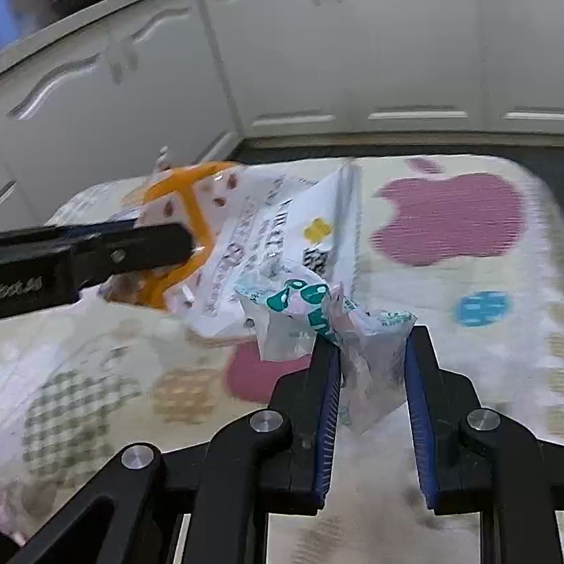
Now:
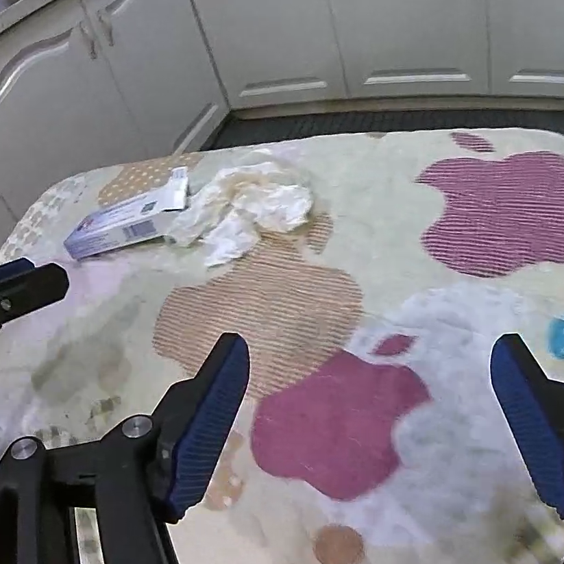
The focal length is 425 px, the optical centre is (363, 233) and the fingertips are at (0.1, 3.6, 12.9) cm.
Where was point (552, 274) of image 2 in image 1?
[470, 265]
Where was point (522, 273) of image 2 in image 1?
[446, 264]
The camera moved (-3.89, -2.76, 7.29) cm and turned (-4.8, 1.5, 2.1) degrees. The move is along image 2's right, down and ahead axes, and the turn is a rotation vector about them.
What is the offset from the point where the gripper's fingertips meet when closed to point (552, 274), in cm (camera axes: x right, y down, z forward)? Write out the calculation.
Same point in image 1: (470, 265)
Lens distortion: too large to triangulate
Estimated depth ≈ 22.2 cm
Right of the camera ≈ 10.7 cm
Down from the camera ≈ 2.3 cm
Offset = (right, down, depth) − fingertips = (10.7, 2.3, 22.2) − (0.1, 3.6, 12.9) = (10.6, -1.3, 9.3) cm
Between the fingers? no
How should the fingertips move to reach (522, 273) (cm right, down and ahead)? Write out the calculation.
Same point in image 1: (446, 264)
Lens distortion: too large to triangulate
Estimated depth ≈ 22.7 cm
Right of the camera ≈ 9.0 cm
Down from the camera ≈ 2.3 cm
Offset = (right, down, depth) − fingertips = (9.0, 2.3, 22.7) − (0.1, 3.6, 12.9) = (8.9, -1.3, 9.8) cm
Between the fingers? no
